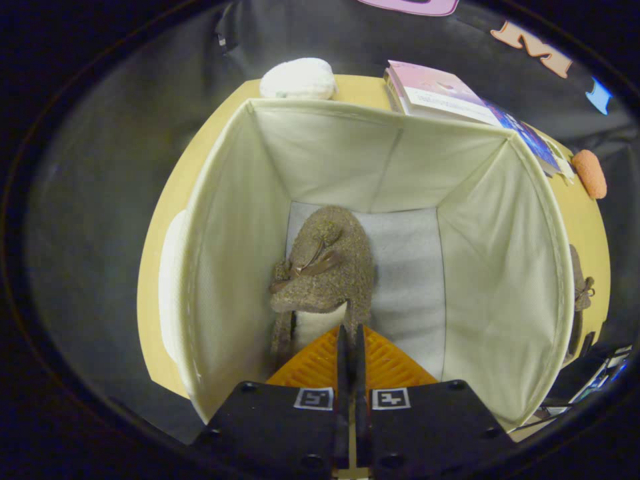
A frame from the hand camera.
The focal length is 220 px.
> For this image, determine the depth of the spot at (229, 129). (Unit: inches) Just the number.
4.0
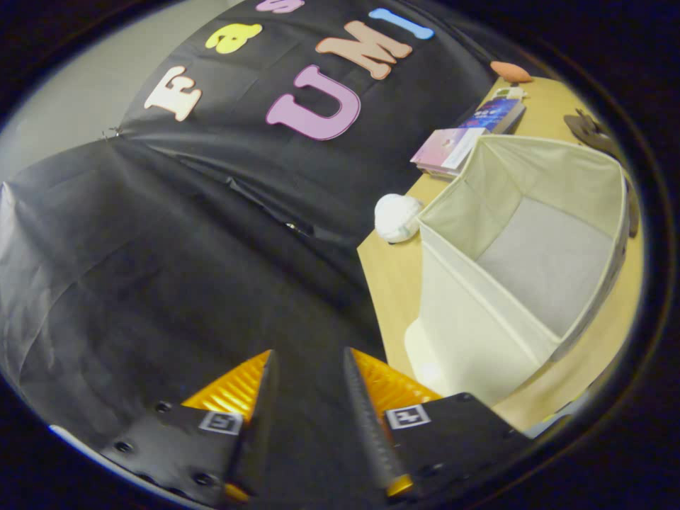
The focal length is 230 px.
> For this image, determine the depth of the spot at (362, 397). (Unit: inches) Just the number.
3.3
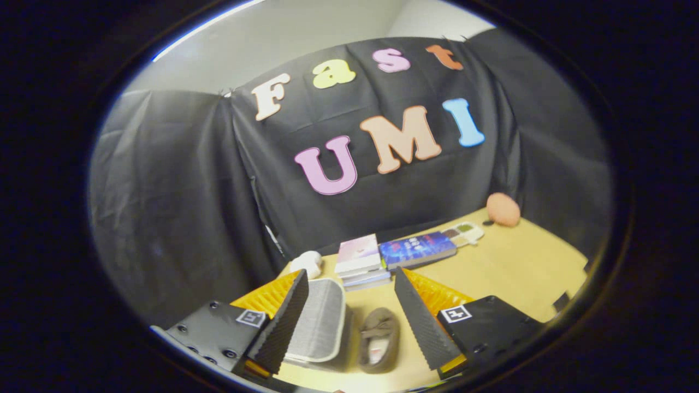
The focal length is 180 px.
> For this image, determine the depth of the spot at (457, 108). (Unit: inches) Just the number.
29.0
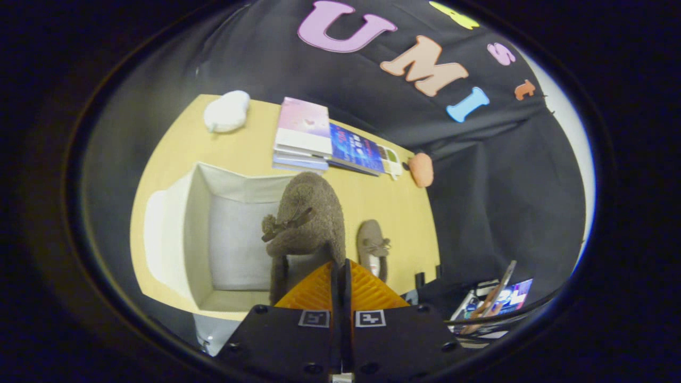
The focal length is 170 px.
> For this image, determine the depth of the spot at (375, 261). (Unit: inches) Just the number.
17.8
